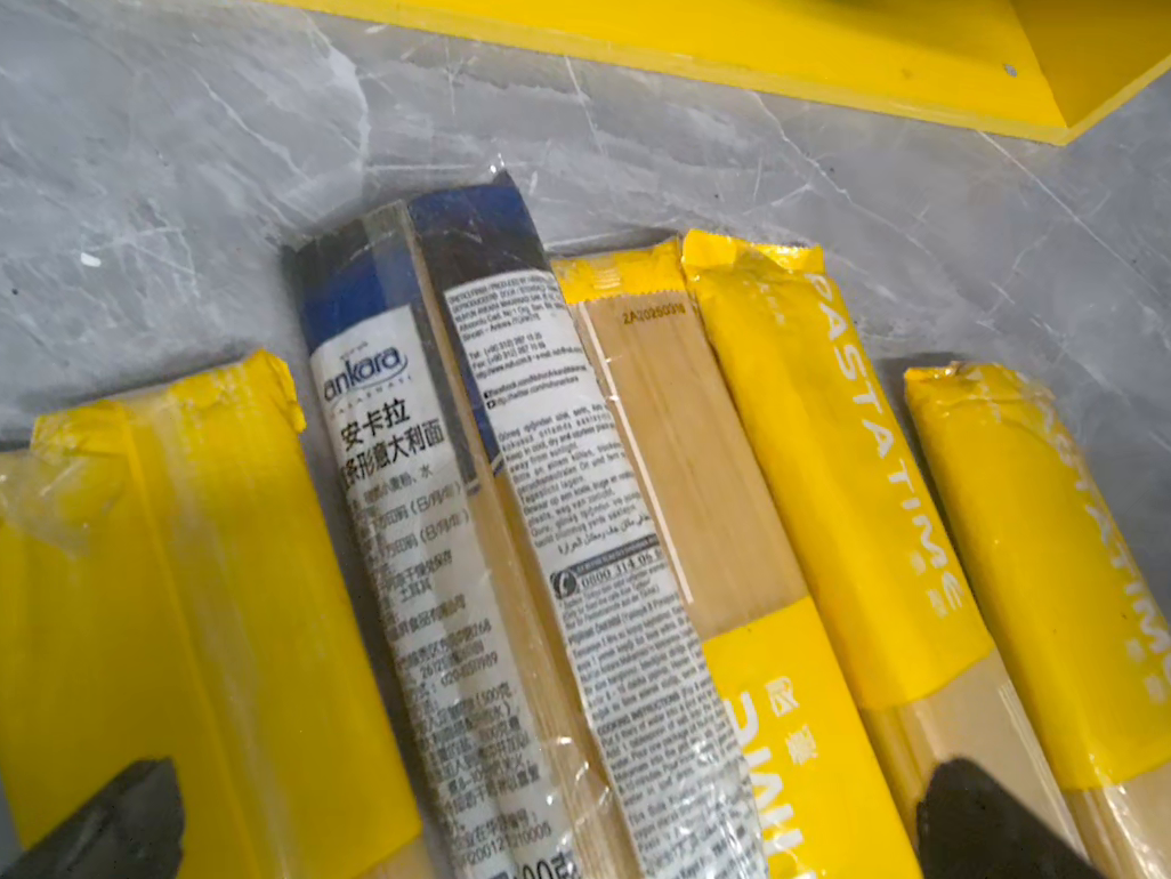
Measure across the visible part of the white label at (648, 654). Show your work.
True span ~ 3.4 cm
Endpoints: (576, 681), (696, 638)
Apparent span = sqrt((696 - 576)**2 + (681 - 638)**2) = 127 px
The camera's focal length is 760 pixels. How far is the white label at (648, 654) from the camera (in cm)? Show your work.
Distance = focal length * true span / apparent span = 760 * 3.4 / 127 = 20.3 cm
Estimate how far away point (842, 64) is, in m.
0.391
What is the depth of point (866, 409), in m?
0.292
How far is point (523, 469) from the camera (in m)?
0.213
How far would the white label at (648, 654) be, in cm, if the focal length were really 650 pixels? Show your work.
Distance = focal length * true span / apparent span = 650 * 3.4 / 127 = 17.4 cm
